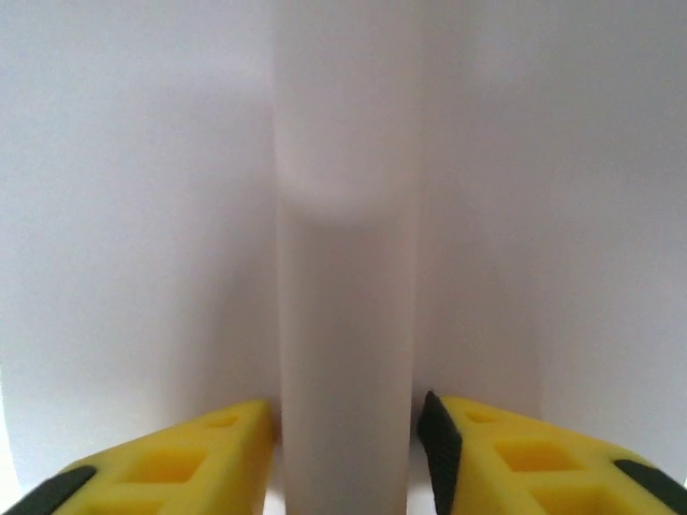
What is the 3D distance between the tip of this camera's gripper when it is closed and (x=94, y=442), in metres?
0.06

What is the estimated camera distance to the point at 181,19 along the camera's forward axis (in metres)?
0.08

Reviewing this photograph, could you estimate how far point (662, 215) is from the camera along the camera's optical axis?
0.09 meters

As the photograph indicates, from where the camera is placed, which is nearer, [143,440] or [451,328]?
[143,440]

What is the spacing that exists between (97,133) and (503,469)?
9.7cm

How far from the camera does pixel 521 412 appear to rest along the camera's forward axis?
95 mm

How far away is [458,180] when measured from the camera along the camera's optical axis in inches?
3.45

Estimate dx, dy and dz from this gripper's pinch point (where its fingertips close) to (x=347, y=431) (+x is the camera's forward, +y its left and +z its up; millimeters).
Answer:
(-14, 1, 2)

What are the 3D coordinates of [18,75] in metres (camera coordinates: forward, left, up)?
(0.084, 0.066, 0.037)

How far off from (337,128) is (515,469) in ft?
0.23

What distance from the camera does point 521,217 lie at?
89 millimetres

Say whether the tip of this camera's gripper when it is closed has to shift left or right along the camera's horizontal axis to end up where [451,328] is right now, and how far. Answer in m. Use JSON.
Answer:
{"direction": "right", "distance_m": 0.022}

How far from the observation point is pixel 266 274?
0.294 feet

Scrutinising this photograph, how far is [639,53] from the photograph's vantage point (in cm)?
8.5

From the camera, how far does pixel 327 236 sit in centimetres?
7.8

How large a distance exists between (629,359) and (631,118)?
0.05 m

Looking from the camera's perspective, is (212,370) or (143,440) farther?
(212,370)

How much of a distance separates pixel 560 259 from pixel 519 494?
5.2cm

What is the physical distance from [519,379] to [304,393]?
1.91 inches

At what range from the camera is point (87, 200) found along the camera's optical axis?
0.286 ft

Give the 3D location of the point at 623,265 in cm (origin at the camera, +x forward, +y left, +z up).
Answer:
(9.0, -6.0, -0.2)

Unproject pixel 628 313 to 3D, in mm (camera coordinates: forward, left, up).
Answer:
(92, -62, -13)
